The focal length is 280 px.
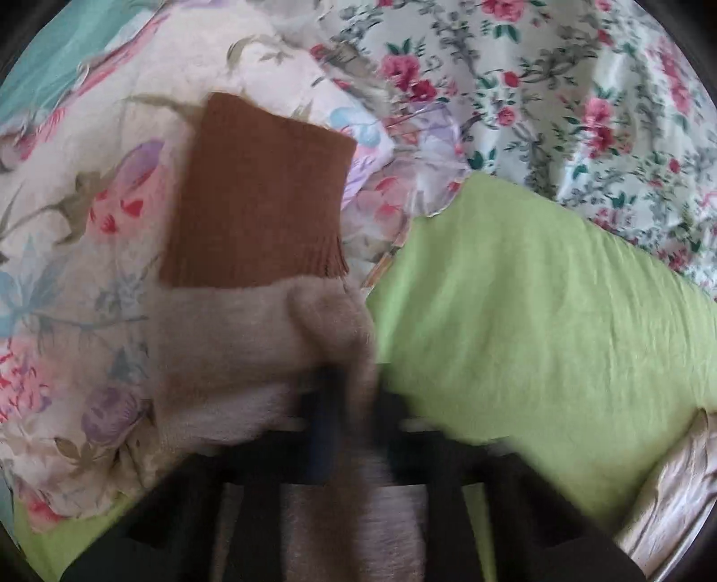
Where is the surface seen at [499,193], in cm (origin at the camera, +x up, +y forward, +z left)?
(7.2, 15.7, -9.9)

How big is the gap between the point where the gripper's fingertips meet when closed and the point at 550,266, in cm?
13.0

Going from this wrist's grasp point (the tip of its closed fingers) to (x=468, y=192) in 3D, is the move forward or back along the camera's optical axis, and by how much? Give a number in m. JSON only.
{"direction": "forward", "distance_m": 0.027}

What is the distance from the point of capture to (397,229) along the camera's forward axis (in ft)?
0.473

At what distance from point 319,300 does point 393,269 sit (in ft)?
0.149

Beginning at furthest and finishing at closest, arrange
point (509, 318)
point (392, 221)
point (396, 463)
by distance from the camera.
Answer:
point (392, 221)
point (509, 318)
point (396, 463)

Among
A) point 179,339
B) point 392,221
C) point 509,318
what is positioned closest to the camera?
point 179,339

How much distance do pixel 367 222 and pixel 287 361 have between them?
8.1 centimetres

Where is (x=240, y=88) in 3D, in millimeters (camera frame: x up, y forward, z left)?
(83, 78, 44)

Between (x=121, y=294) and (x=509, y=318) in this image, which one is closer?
(x=121, y=294)

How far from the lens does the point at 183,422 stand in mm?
87

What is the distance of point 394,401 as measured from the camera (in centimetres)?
9.2

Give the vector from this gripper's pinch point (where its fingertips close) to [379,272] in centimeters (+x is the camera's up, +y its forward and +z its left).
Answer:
(4.8, 0.6, -1.4)

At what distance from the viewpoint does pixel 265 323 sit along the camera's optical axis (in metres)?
0.102

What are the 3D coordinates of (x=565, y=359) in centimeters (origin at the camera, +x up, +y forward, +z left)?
(-3.1, 11.1, -11.1)

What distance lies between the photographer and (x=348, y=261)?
0.136 meters

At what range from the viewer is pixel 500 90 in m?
0.123

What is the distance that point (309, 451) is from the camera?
0.227 feet

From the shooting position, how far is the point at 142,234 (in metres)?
0.070

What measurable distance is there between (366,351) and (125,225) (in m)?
0.103

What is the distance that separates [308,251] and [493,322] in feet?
0.303

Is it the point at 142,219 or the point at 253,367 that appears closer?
the point at 142,219

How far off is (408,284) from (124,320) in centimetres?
12.4

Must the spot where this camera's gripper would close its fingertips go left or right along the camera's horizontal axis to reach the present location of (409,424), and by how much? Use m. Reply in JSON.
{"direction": "right", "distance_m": 0.018}

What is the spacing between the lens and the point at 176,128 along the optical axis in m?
0.069

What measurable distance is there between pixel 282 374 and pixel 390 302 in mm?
60

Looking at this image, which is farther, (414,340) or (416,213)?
(416,213)
